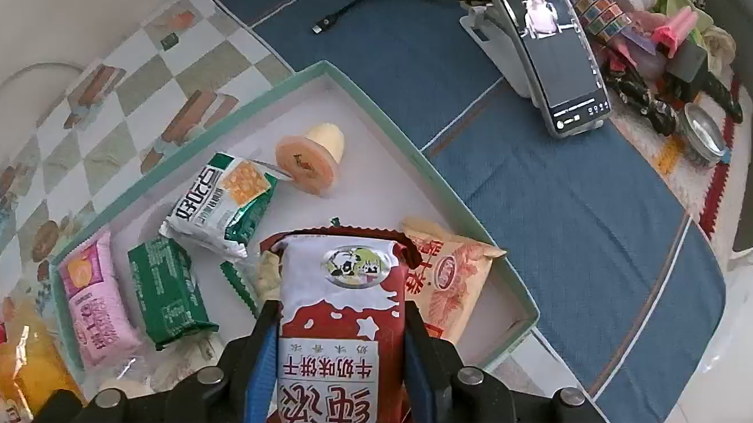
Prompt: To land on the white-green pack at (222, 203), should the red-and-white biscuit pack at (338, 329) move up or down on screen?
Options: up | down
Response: up

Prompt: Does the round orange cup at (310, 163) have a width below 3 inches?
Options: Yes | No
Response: Yes

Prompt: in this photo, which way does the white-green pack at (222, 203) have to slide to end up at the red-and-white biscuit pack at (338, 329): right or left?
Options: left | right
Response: right

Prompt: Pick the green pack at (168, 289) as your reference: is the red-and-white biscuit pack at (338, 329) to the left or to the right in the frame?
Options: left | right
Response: right

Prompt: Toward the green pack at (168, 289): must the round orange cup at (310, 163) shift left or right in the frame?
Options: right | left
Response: left

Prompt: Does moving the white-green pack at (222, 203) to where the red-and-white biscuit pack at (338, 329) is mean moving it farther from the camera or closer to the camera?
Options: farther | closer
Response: closer

